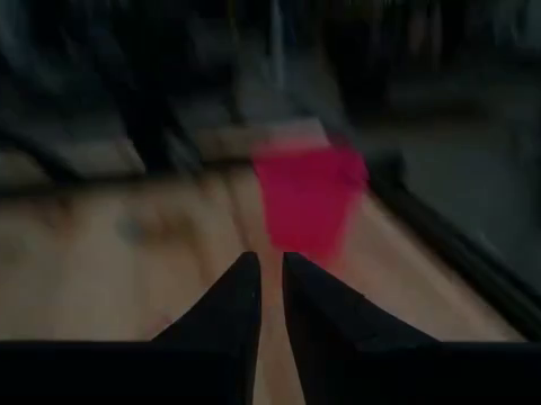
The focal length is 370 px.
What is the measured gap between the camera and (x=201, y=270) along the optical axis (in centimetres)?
44.4

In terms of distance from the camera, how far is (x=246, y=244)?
0.488 meters

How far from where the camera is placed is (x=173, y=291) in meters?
0.413

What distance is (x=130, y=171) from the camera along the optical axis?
24.80 inches

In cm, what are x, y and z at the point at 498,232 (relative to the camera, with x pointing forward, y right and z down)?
(191.6, 113.5, 15.0)

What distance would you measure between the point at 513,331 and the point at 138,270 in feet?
1.367

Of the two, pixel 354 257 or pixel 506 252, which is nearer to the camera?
pixel 354 257

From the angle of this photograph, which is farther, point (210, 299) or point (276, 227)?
point (276, 227)

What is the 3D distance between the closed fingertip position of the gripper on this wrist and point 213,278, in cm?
34.0

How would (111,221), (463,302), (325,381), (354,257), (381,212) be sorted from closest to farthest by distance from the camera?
1. (325,381)
2. (463,302)
3. (354,257)
4. (111,221)
5. (381,212)

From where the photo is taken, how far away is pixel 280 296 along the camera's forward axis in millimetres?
416

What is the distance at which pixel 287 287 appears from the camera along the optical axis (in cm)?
9.6

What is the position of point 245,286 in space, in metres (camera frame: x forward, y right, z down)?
(0.080, -0.006, 0.018)

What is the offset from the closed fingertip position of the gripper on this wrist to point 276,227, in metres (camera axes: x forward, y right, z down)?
(0.380, 0.006, 0.015)

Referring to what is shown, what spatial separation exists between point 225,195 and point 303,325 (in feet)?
1.669

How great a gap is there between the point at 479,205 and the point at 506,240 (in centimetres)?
29.8

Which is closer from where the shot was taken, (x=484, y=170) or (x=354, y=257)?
(x=354, y=257)

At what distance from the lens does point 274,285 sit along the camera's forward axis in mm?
429

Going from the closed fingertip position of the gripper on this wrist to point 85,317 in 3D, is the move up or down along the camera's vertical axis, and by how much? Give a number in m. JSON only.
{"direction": "down", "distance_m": 0.106}

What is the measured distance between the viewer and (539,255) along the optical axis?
5.820ft

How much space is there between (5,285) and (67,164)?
272mm

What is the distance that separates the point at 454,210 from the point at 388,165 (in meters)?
1.591

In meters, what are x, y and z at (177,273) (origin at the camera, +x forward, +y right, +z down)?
(0.437, -0.113, 0.087)

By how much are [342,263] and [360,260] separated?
24 millimetres

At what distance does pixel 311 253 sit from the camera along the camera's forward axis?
48.0 centimetres

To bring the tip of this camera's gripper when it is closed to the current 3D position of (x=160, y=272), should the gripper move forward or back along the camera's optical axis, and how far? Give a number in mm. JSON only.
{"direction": "forward", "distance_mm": 327}

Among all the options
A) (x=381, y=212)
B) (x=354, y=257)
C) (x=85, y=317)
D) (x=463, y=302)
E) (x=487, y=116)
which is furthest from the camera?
(x=487, y=116)
